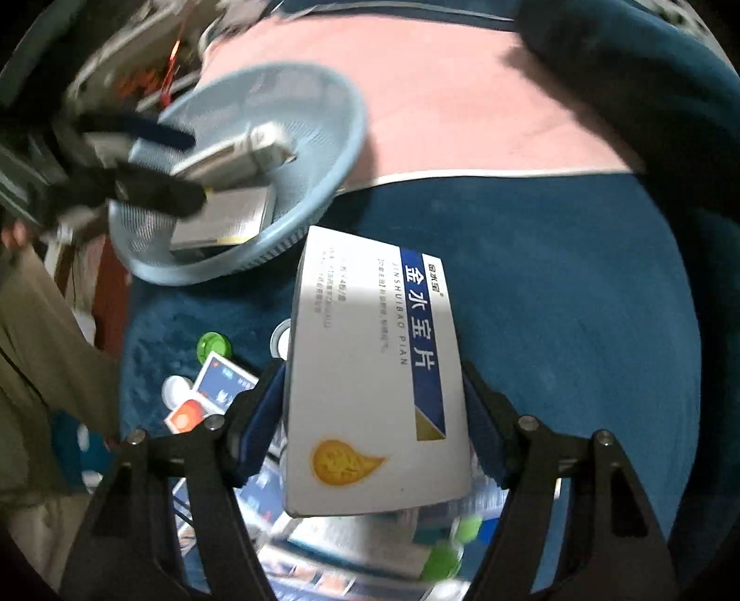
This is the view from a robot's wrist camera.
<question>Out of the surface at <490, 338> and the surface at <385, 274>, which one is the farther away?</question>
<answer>The surface at <490, 338>, I'd say.</answer>
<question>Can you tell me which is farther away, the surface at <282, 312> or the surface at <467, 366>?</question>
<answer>The surface at <282, 312> lies farther out.</answer>
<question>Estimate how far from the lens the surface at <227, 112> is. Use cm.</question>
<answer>The surface at <227, 112> sits about 24.2 cm away.</answer>
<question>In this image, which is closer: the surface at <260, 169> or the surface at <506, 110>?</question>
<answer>It's the surface at <260, 169>.</answer>
